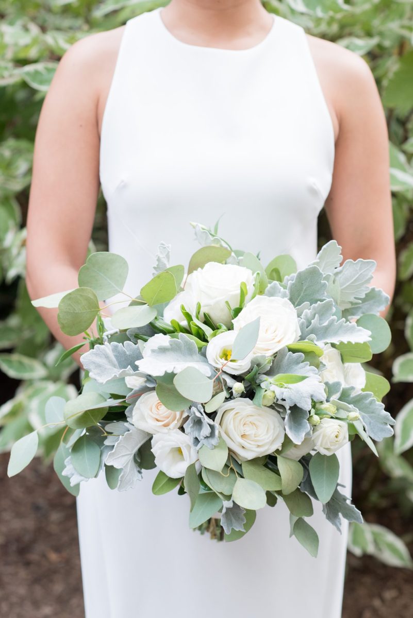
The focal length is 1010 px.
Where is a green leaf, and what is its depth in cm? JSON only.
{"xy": [324, 475], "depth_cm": 110.1}
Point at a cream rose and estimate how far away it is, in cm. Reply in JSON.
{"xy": [214, 290], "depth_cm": 108.9}
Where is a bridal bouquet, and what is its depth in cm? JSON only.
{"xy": [222, 381], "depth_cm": 106.3}
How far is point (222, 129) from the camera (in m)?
1.35
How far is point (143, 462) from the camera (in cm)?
116.0
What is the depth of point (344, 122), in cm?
138.6
